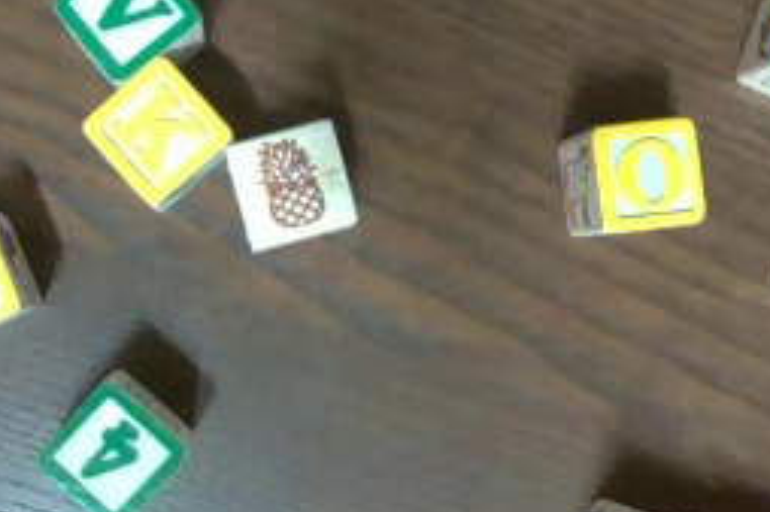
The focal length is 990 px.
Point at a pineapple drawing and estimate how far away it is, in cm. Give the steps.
Location: (292, 189)
Endpoints: (279, 140), (303, 224)
Size in pixels = √((303 − 279)² + (224 − 140)²) = 87 px
Physical size ≈ 2.4 cm
Depth = focal length × physical size / size in pixels = 990 × 2.4 / 87 = 27.3 cm
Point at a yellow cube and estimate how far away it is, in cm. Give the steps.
Location: (159, 131)
Endpoints: (119, 89), (198, 177)
Size in pixels = √((198 − 119)² + (177 − 89)²) = 118 px
Physical size ≈ 3.2 cm
Depth = focal length × physical size / size in pixels = 990 × 3.2 / 118 = 26.8 cm
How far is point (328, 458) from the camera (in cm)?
29.5
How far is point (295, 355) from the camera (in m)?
0.296
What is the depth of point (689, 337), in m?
0.302
